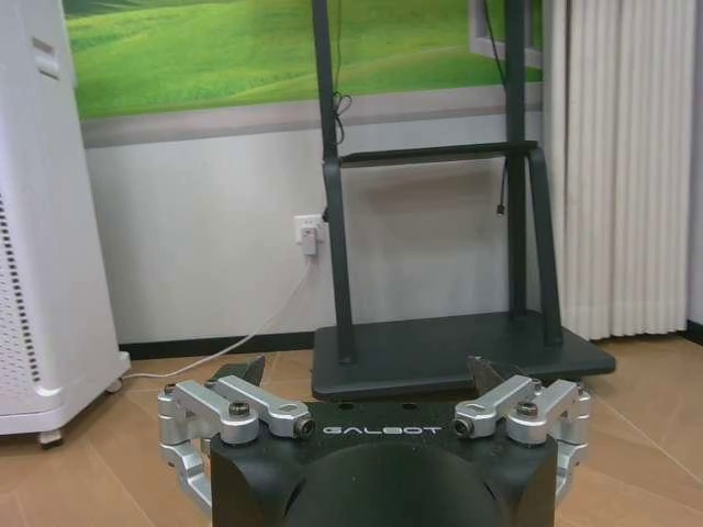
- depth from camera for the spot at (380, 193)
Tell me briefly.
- Close to 1.32m.
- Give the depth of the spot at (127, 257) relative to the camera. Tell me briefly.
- Estimated at 1.36m.
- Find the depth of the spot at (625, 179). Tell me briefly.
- Somewhere near 1.16m.
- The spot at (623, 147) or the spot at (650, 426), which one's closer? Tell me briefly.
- The spot at (650, 426), I think.
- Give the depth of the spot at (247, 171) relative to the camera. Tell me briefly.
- Roughly 1.31m.
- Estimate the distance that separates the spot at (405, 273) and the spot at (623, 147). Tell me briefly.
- About 0.69m.
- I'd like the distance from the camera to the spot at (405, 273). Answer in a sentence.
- It's 1.37m away.
